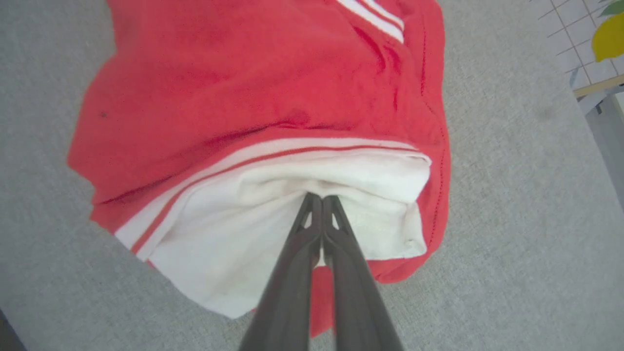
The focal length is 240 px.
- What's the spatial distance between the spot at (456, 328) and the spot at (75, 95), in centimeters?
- 29 centimeters
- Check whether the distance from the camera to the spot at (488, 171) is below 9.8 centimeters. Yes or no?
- no
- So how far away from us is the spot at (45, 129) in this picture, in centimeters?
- 13 centimeters
